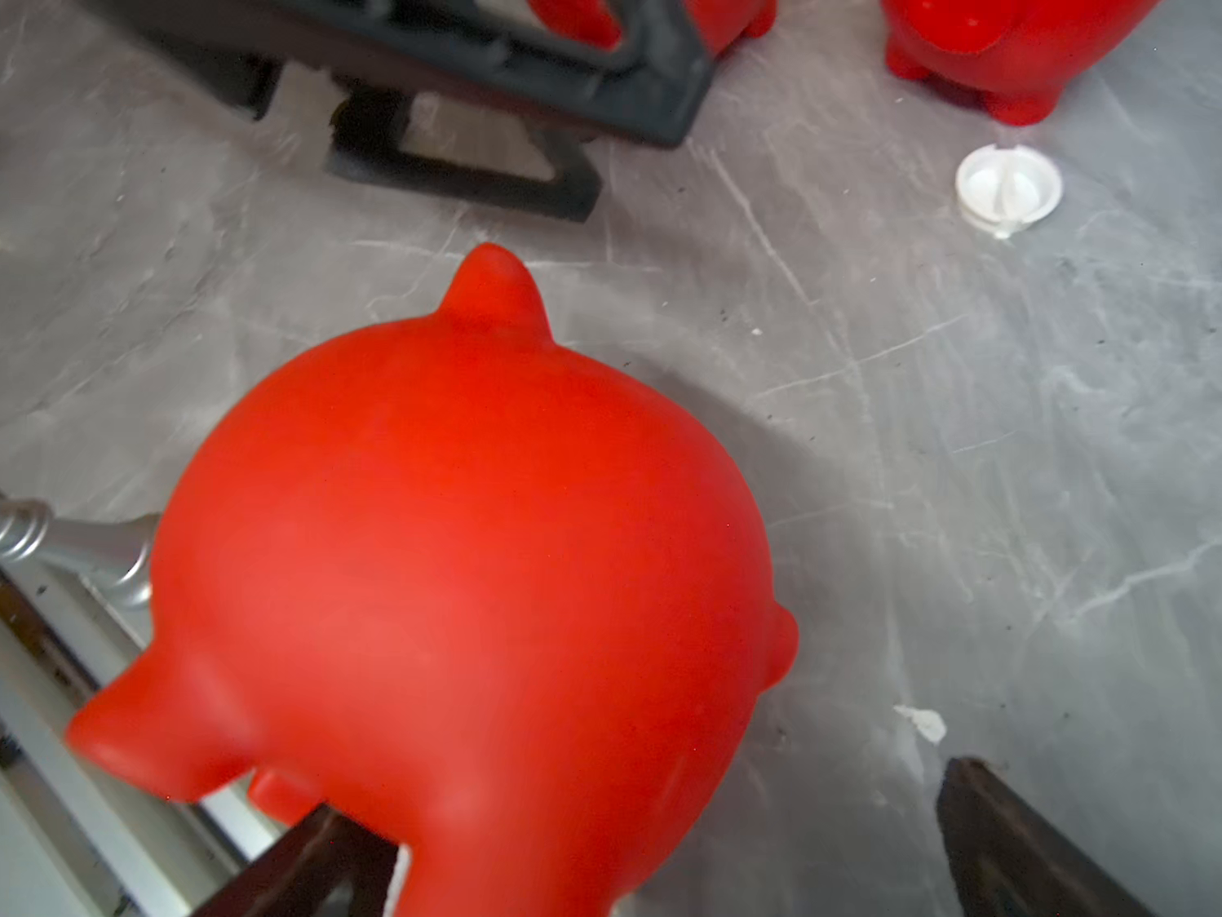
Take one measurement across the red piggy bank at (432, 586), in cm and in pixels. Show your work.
Actual size ≈ 9.3 cm
Endpoints: (202, 447), (727, 766)
Size in the image = √((727 − 202)² + (766 − 447)²) = 614 px
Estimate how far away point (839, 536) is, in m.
0.17
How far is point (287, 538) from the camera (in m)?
0.07
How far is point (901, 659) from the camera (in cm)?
15.8
